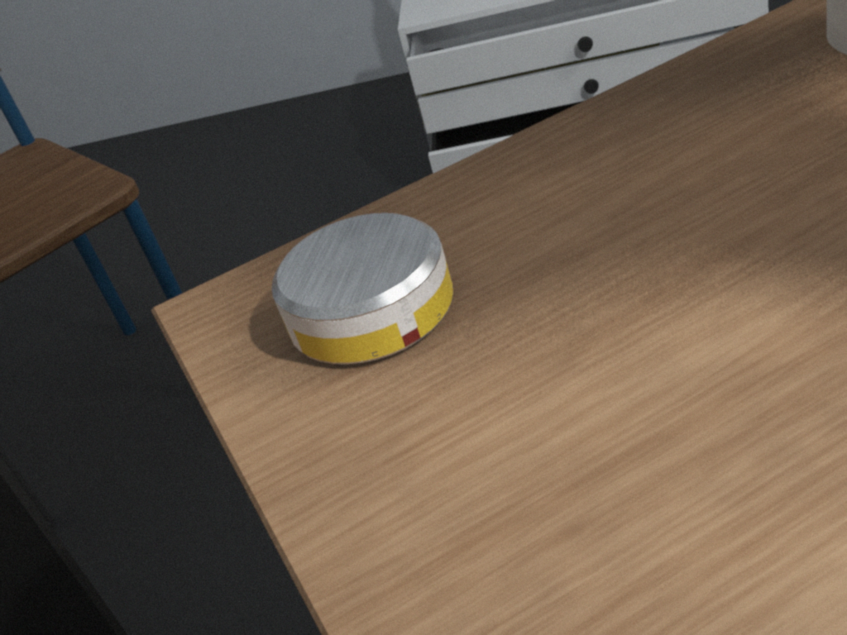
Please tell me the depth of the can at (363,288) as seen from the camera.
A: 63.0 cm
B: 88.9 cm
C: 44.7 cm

C

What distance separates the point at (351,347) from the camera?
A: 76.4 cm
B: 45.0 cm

B

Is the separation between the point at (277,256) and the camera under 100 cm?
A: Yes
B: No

A

